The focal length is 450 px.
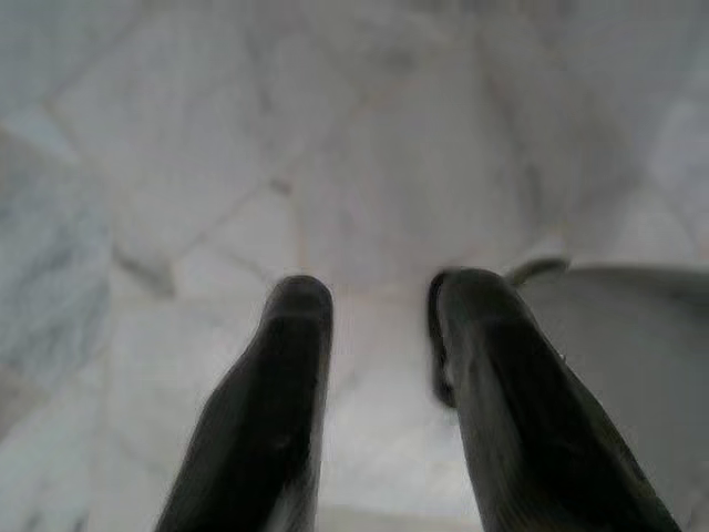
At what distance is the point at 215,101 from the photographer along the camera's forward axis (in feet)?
2.183

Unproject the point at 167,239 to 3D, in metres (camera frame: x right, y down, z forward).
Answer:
(-0.285, -0.032, 0.678)

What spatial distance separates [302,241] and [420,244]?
170 millimetres

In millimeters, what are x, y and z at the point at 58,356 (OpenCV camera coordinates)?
(-466, 148, 698)

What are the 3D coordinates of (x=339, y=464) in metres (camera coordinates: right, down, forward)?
(-0.027, 0.299, 0.659)

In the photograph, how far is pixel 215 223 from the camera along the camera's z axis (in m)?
0.670

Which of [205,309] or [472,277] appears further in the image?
[205,309]

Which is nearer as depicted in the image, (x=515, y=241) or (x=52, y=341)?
(x=515, y=241)

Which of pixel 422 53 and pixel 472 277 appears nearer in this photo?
pixel 472 277

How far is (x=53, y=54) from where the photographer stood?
753 mm

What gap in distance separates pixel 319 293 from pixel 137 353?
690mm

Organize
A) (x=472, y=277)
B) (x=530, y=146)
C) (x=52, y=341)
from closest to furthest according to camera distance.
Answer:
(x=472, y=277) < (x=530, y=146) < (x=52, y=341)

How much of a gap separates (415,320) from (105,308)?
1.549ft

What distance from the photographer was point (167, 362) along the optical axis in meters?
0.683

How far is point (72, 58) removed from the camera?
2.424 feet

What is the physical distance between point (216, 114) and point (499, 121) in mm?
409

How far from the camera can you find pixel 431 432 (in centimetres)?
64.6

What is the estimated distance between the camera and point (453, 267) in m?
0.641

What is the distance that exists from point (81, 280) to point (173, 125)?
278 mm

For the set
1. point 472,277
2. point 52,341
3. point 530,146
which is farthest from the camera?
point 52,341

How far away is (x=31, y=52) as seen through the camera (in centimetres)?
76.8

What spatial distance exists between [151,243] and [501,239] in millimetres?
516

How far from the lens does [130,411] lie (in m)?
0.690
